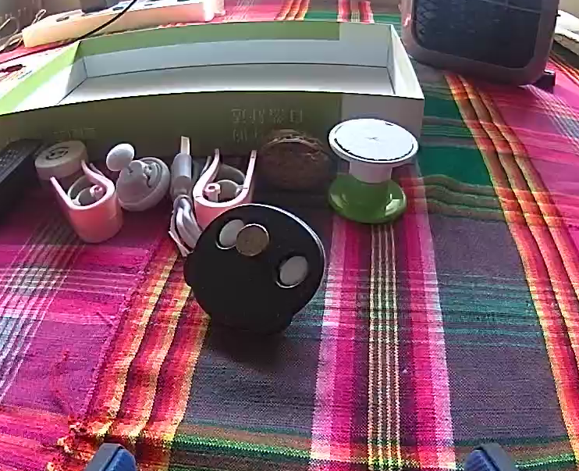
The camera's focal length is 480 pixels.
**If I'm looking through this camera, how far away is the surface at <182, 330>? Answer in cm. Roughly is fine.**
15 centimeters

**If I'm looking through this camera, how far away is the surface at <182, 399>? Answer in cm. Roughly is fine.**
13 centimeters

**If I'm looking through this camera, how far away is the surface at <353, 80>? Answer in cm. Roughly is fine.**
32 centimeters

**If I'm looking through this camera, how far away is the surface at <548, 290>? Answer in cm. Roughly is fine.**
16 centimeters

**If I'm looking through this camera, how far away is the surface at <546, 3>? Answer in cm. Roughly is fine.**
28 centimeters

